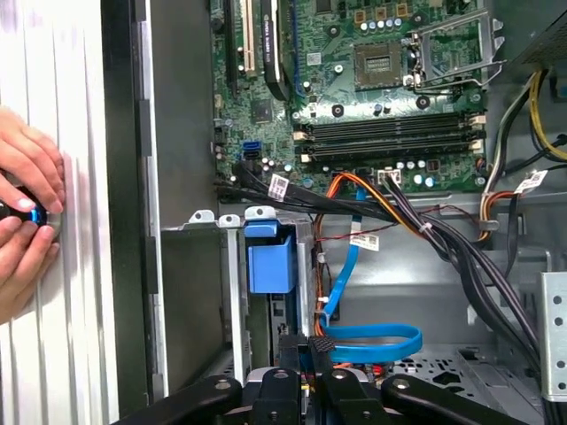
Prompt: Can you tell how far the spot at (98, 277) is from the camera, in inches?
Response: 15.5 in

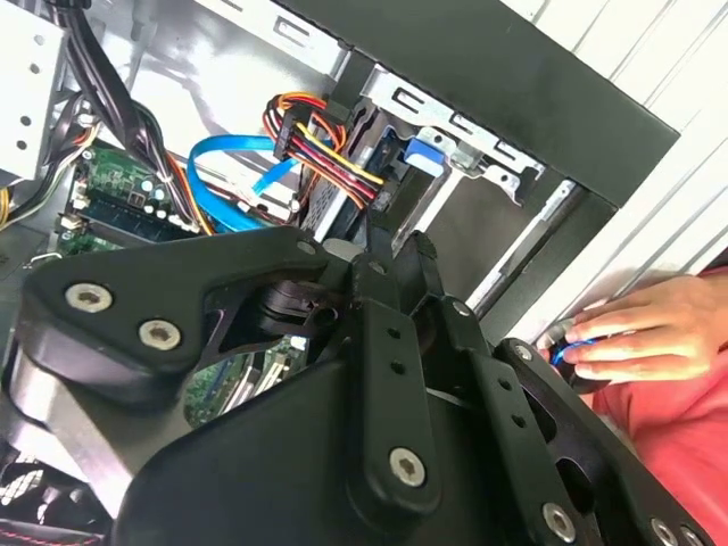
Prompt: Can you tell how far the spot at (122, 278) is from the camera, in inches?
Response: 2.9 in

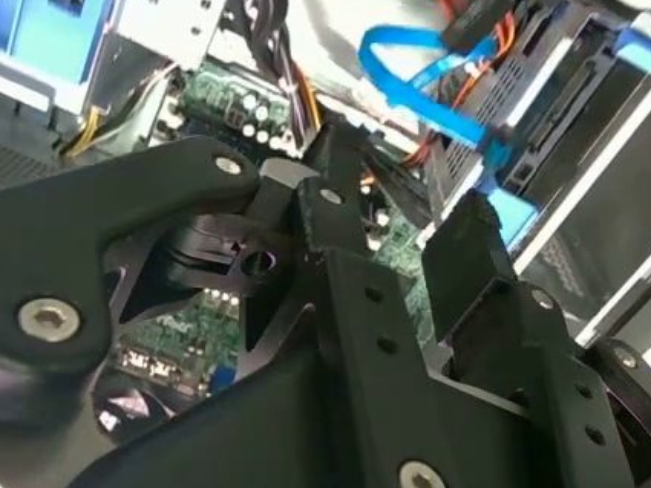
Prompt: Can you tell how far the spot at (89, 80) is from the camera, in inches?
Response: 8.9 in

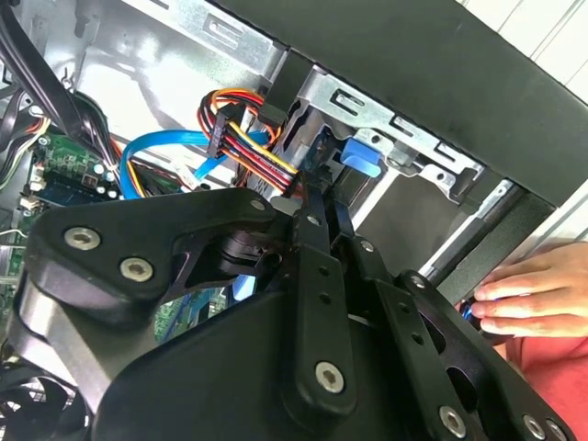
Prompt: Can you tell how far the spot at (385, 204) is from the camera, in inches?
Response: 10.5 in

